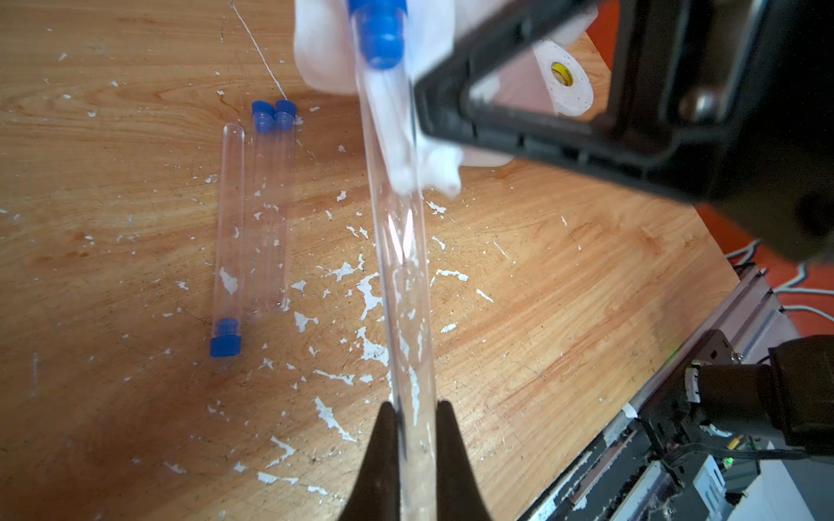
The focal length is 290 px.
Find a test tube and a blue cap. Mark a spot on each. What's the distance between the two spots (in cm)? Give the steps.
Test tube: at (227, 310), depth: about 18.6 cm
Blue cap: at (372, 28), depth: about 8.4 cm
Difference in the image plane: about 14.5 cm
Depth difference = 18.6 - 8.4 = 10.2 cm
Straight-line distance = sqrt(difference in the image plane^2 + depth difference^2) = sqrt(14.5^2 + 10.2^2) = 17.7 cm
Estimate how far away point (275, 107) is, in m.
0.24
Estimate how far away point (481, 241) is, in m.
0.29
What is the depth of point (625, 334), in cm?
32.1
